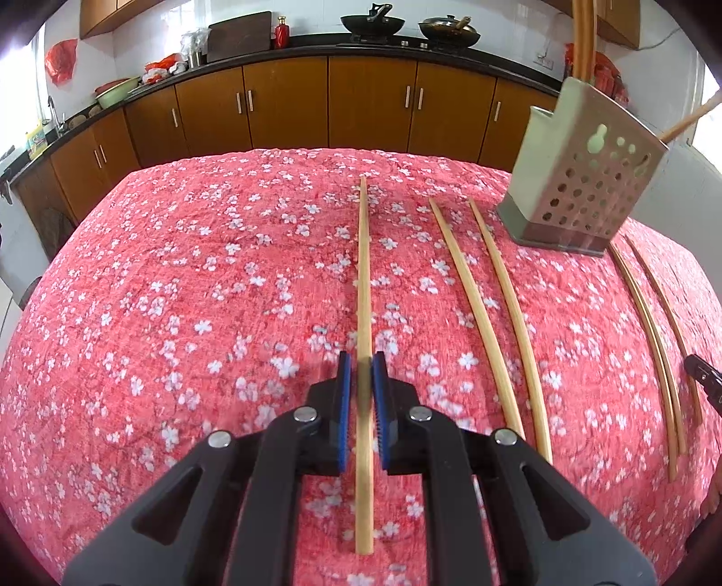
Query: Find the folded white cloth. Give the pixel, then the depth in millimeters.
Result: Folded white cloth not found
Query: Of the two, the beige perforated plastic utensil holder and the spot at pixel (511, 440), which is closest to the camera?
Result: The spot at pixel (511, 440)
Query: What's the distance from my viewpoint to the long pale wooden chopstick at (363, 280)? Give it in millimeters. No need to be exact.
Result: 153 mm
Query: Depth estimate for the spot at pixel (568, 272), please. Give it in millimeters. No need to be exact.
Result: 177 mm
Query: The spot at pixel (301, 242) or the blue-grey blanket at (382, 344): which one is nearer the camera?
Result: Not in frame
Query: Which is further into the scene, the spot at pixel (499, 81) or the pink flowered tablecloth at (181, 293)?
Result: The spot at pixel (499, 81)
